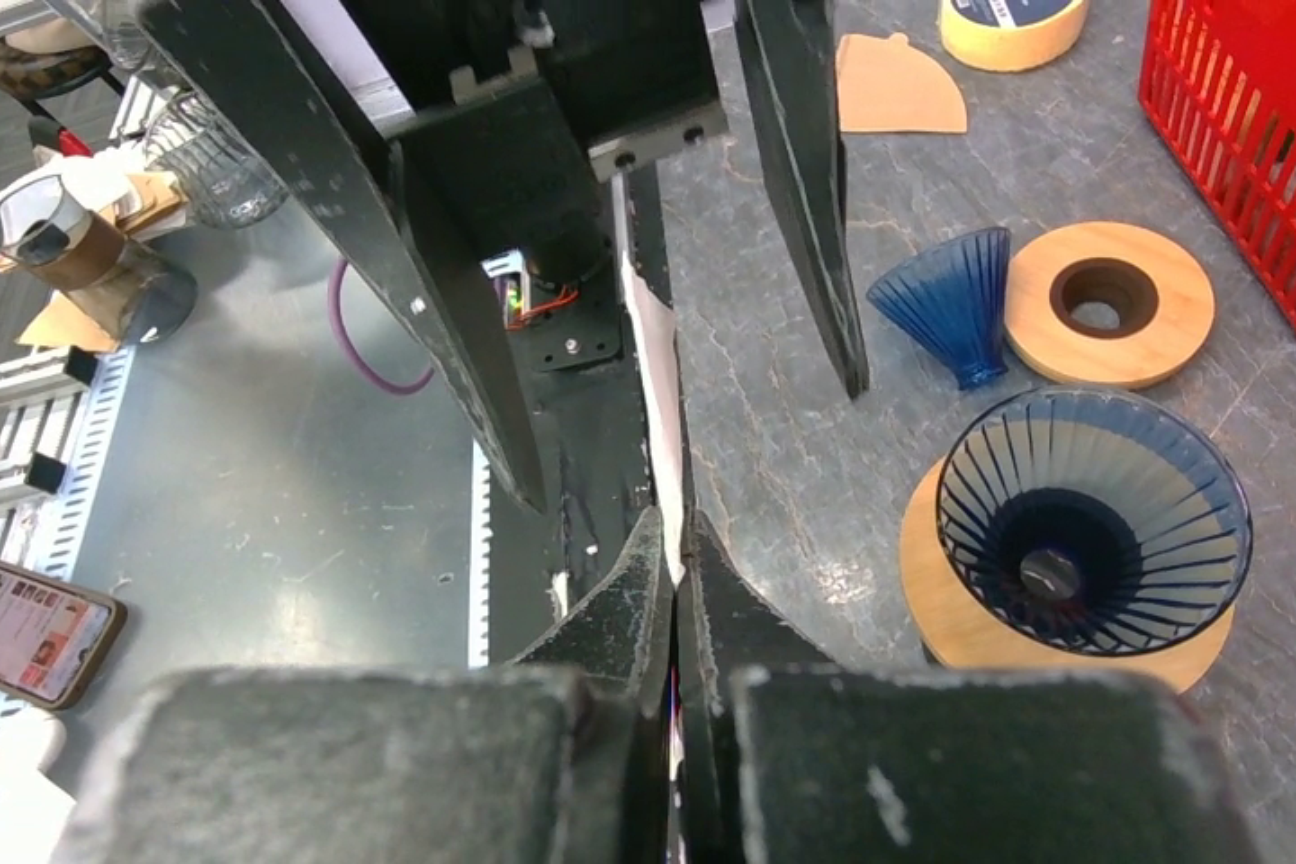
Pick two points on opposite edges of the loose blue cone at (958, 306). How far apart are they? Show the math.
Actual span ≈ 9.2 cm
Edges: (929, 247), (995, 379)
Span in pixels = √((995 − 929)² + (379 − 247)²) = 148 px
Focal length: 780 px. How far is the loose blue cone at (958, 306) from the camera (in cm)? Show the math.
Distance = focal length × actual span / span in pixels = 780 × 9.2 / 148 = 48.5 cm
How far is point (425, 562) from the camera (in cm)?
53.1
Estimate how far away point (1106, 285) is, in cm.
49.1
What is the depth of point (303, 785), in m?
0.031
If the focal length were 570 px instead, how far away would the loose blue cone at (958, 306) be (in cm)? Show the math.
Distance = focal length × actual span / span in pixels = 570 × 9.2 / 148 = 35.4 cm
